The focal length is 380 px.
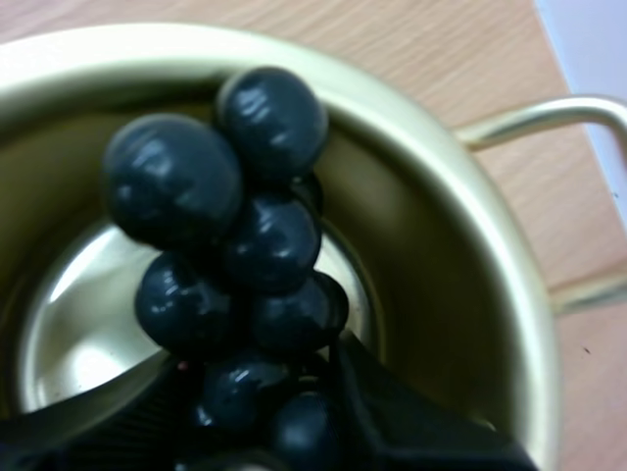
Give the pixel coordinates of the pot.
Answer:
(460, 293)

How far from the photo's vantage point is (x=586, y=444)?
0.191 meters

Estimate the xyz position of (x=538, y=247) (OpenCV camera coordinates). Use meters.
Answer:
(0.105, 0.004, 0.179)

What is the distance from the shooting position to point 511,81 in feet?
0.559

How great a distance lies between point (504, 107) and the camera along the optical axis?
170 millimetres

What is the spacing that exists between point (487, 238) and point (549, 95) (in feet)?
0.456

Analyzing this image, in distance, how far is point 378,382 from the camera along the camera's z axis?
0.258 ft

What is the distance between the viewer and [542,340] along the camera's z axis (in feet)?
0.272

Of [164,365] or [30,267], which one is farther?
[30,267]

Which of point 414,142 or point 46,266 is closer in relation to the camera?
point 414,142

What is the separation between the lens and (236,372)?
0.088m

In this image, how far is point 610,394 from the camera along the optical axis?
0.195 m

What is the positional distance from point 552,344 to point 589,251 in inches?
5.30

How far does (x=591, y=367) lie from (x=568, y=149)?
0.361 ft

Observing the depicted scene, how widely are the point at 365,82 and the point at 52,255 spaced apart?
0.112 meters

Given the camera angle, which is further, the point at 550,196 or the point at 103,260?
the point at 550,196

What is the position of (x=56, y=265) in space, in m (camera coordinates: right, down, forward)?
(-0.085, 0.009, 0.123)

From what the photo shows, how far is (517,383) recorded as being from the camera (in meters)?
0.087
